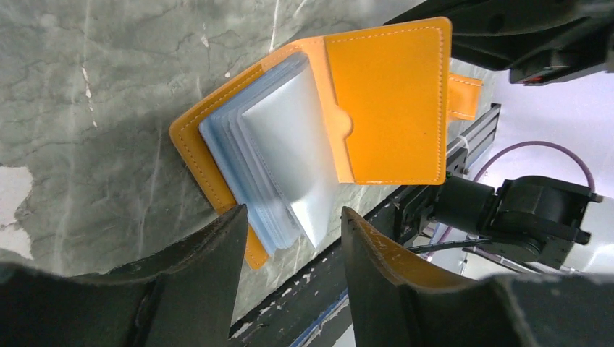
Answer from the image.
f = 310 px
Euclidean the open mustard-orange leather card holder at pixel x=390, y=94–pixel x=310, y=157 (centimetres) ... 5
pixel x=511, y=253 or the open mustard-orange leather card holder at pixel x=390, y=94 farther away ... pixel x=511, y=253
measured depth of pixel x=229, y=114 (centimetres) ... 13
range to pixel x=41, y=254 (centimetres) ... 11
